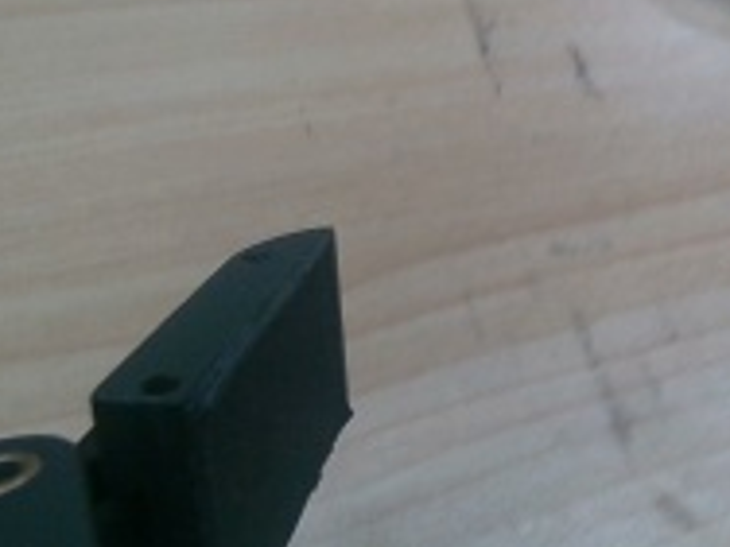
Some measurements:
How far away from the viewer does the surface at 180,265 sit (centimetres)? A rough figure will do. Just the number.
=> 17
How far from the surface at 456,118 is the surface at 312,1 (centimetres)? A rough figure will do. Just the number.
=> 5
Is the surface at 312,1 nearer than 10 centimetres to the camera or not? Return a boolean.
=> False
